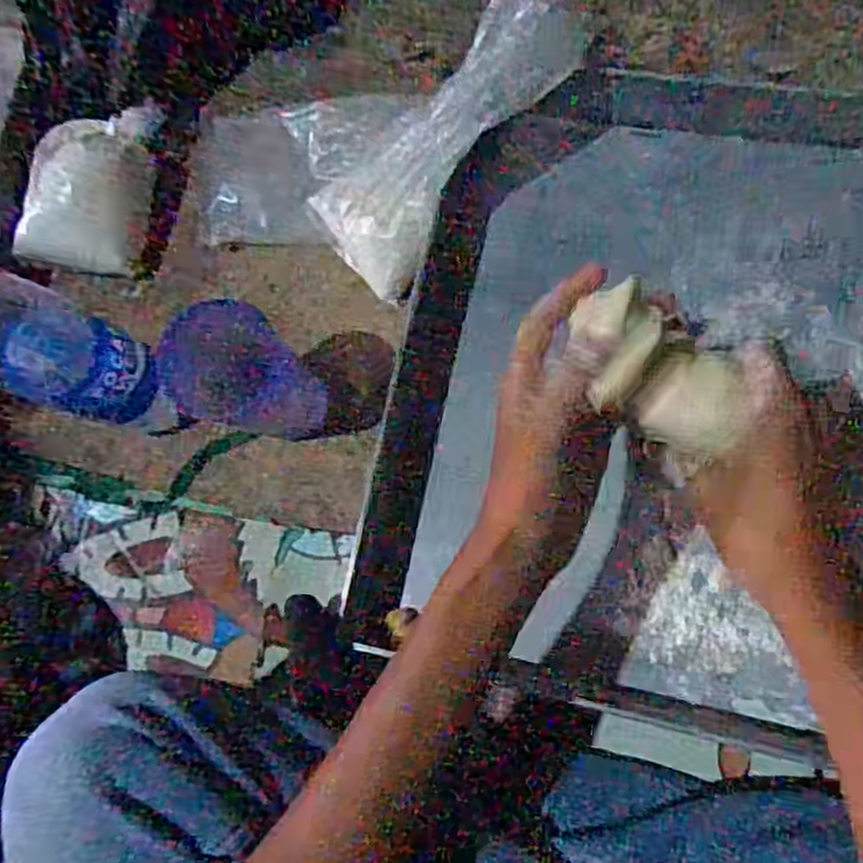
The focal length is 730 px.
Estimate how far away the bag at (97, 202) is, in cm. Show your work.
Opposite edges: (133, 107), (105, 276)
True span ~ 12.8 cm
Span in pixels = sqrt((133 - 105)**2 + (276 - 107)**2) = 171 px
Depth = focal length * true span / span in pixels = 730 * 12.8 / 171 = 54.6 cm
